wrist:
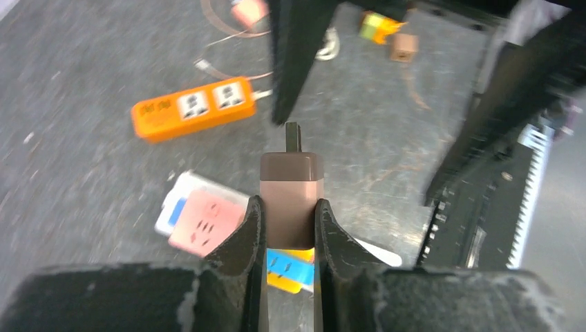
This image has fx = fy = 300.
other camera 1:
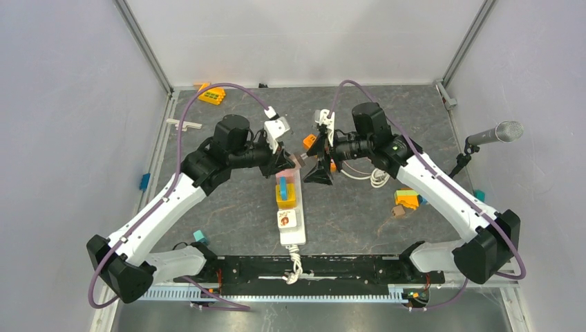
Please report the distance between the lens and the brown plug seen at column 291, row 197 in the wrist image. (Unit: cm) 13.3 cm
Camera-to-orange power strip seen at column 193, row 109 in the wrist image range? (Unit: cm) 40.2 cm
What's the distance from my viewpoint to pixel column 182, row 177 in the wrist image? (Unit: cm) 37.9 cm
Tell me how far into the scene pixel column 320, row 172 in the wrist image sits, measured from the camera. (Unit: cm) 14.3 cm
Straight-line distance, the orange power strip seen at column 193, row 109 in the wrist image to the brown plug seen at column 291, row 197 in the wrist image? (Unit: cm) 31.5 cm
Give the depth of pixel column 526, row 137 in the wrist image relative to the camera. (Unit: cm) 46.1 cm
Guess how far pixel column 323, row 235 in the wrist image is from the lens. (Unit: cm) 9.7 cm
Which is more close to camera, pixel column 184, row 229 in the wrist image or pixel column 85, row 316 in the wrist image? Pixel column 85, row 316 in the wrist image
